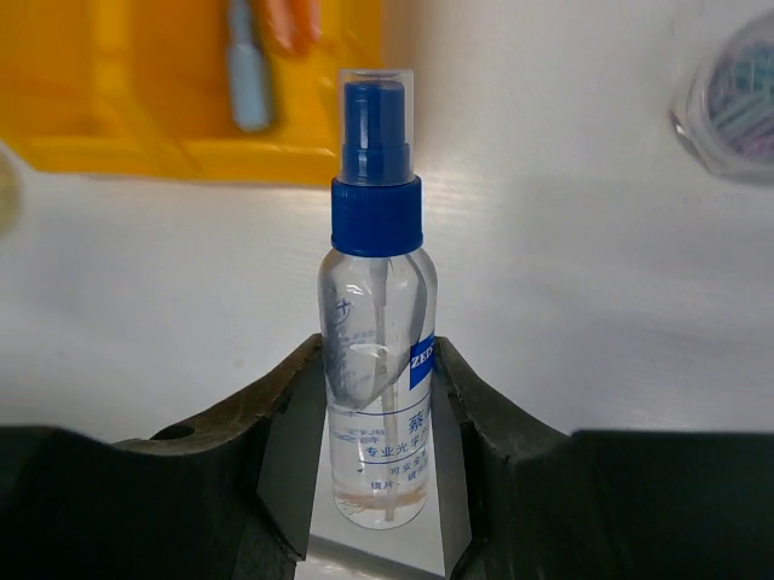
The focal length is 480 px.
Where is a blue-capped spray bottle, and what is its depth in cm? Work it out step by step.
Position in the image: (377, 289)
Edge pixels: (319, 299), (435, 299)
Size in the image = 435 - 319 = 116 px
Actual size: about 3.0 cm
Depth = focal length * actual size / size in the image = 480 * 3.0 / 116 = 12.4 cm
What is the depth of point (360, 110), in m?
0.101
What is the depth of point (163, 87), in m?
0.249
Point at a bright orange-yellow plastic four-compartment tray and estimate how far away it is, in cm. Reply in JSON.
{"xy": [114, 85], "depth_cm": 23.2}
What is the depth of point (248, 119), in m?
0.280
